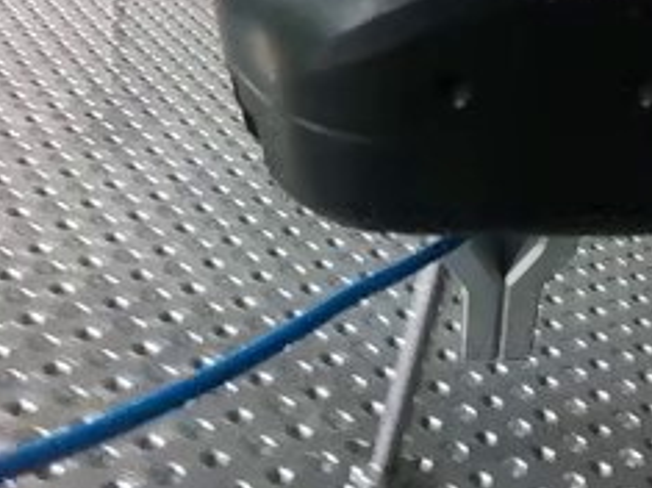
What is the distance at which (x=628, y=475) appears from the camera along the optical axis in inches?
10.61

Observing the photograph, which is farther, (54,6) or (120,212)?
(54,6)

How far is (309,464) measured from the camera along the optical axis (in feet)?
0.850

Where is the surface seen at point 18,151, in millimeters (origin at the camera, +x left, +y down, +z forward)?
(136, -41, 403)

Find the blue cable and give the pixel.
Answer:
(117, 417)

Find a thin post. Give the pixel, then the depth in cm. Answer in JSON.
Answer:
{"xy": [400, 381], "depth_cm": 23.2}

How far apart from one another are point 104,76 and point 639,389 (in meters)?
0.336

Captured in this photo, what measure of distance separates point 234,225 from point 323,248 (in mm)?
39

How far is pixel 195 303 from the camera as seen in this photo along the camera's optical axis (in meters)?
0.321

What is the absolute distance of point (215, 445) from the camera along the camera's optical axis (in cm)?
26.0

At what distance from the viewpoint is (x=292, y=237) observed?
0.373 meters

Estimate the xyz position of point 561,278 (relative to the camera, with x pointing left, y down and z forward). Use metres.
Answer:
(-0.108, 0.016, 0.376)

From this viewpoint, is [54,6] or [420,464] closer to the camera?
[420,464]

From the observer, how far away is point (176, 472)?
0.251 metres

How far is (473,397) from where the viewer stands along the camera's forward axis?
29.4cm

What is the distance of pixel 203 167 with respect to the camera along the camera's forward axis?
416mm

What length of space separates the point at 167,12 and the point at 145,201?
0.866 ft

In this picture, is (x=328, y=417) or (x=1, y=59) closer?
(x=328, y=417)

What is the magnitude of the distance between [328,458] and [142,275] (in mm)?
115
